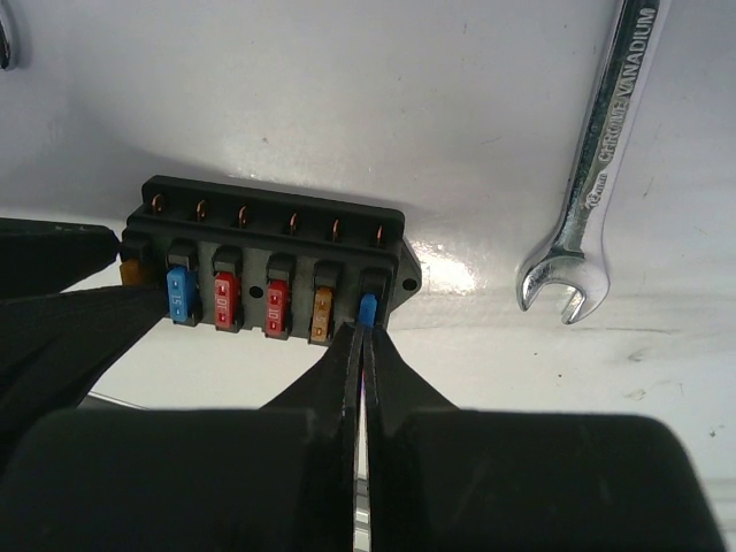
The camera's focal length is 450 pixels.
[request] hmm, the blue fuse at pixel (179, 278)... left of my hand or right?
[reply] Left.
[request] hmm, the silver wrench at pixel (570, 259)... left of my hand or right?
[reply] Right.
[request] Where along the depth axis is the silver wrench at pixel (570, 259), counting from the camera (cm)?
[reply] 16.7 cm.
[request] Camera distance of the blue fuse at pixel (179, 278) (cm)?
[reply] 14.8 cm.
